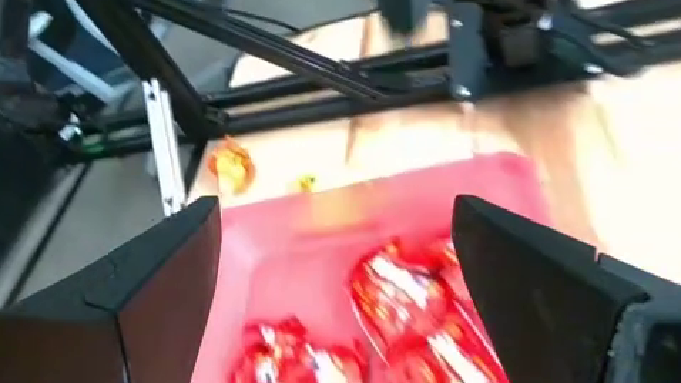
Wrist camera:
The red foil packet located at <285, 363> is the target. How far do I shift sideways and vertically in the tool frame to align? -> It's 21 millimetres to the left and 207 millimetres down.
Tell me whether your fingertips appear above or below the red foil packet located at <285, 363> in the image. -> The fingertips appear above the red foil packet located at <285, 363> in the image.
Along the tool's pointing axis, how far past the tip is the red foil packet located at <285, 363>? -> Around 149 millimetres to go.
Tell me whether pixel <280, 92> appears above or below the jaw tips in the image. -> In the image, pixel <280, 92> is above the jaw tips.
